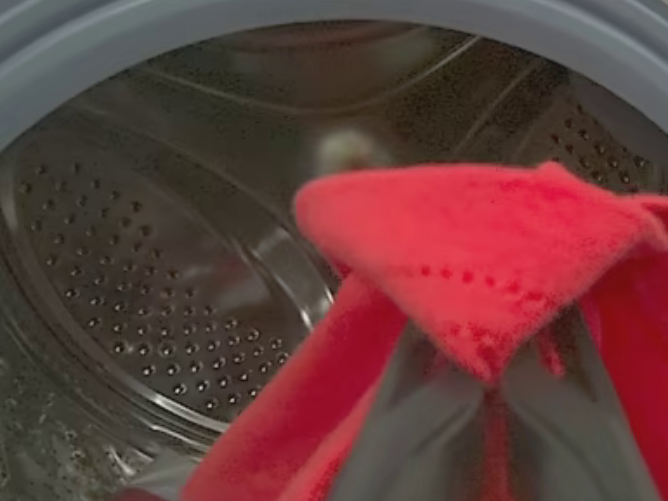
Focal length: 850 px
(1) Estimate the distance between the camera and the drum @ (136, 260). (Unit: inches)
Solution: The z-distance from the camera to the drum @ (136, 260) is 21.7 in.
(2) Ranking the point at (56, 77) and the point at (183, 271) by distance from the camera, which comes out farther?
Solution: Of the two, the point at (56, 77) and the point at (183, 271), the farther is the point at (183, 271).
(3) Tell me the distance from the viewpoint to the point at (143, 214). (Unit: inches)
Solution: By my estimate, the point at (143, 214) is 21.5 in from the camera.
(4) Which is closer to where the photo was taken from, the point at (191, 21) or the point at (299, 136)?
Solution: In the comparison between the point at (191, 21) and the point at (299, 136), the closer to the camera is the point at (191, 21).
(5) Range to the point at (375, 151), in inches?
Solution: From the lens, the point at (375, 151) is about 21.1 in away.
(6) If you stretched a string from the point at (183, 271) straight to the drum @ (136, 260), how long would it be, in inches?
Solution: Going straight from the point at (183, 271) to the drum @ (136, 260) covers 1.1 in.
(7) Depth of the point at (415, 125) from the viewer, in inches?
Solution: The photo places the point at (415, 125) at a depth of 20.6 in.
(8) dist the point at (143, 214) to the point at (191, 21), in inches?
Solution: The distance from the point at (143, 214) to the point at (191, 21) is 13.6 in.
